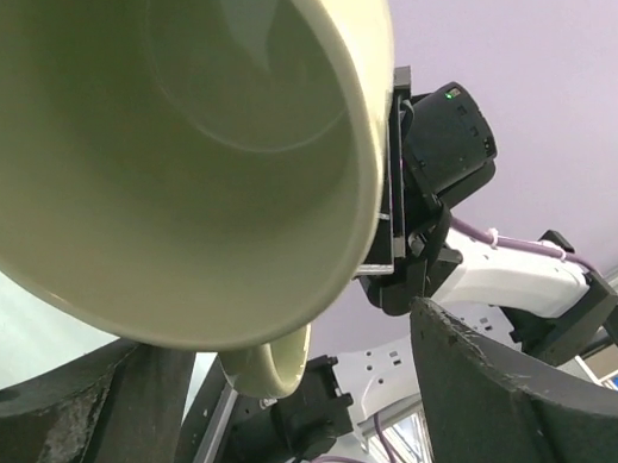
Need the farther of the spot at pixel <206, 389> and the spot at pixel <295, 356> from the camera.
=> the spot at pixel <206, 389>
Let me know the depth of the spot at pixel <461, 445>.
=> approximately 0.097 m
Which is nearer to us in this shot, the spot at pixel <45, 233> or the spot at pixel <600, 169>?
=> the spot at pixel <45, 233>
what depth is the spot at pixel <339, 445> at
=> approximately 0.730 m
